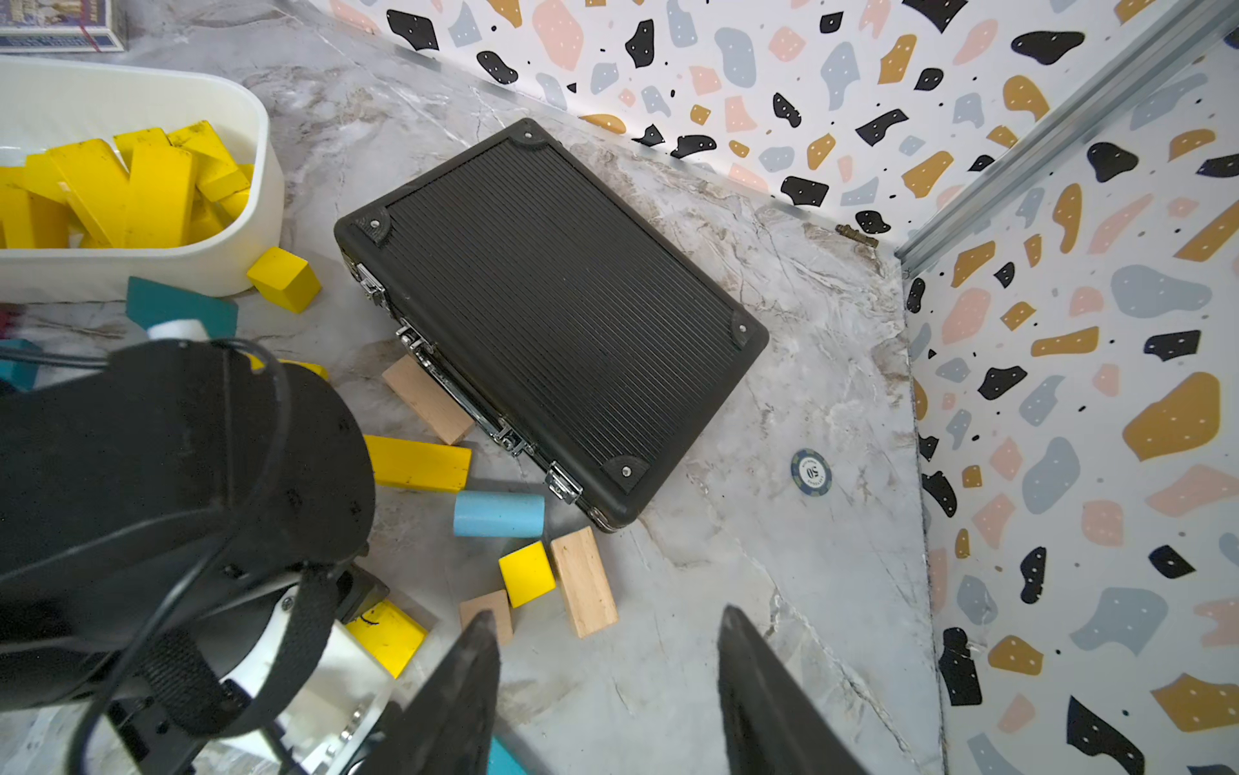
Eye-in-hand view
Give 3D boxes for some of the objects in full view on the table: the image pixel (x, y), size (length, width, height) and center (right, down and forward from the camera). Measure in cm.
black briefcase: [576, 336]; [28.7, 20.7, 6.5]; [-5.1, -5.7, 36.0] cm

